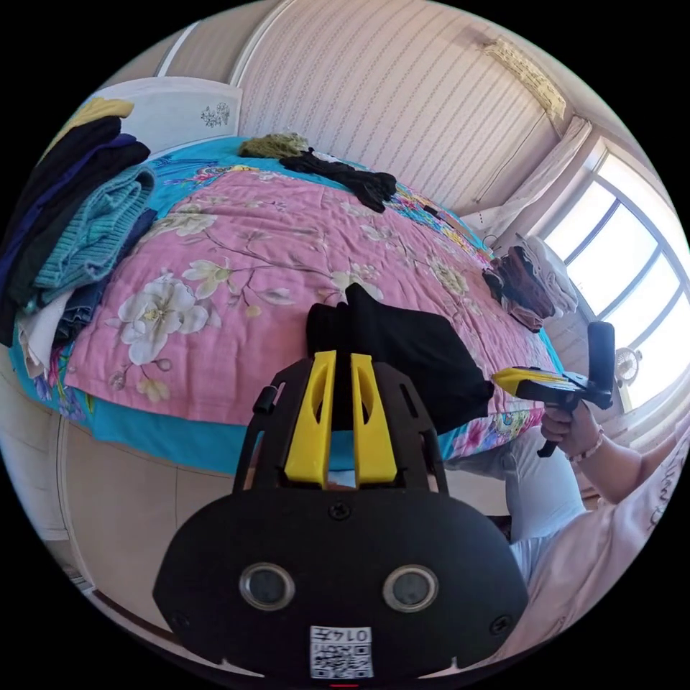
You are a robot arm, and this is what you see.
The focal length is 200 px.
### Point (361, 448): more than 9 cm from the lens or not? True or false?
False.

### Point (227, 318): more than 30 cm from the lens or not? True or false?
False.

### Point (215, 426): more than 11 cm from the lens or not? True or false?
True.

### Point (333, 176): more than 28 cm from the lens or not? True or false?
True.

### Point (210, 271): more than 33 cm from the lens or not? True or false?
False.

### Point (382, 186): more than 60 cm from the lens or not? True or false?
True.

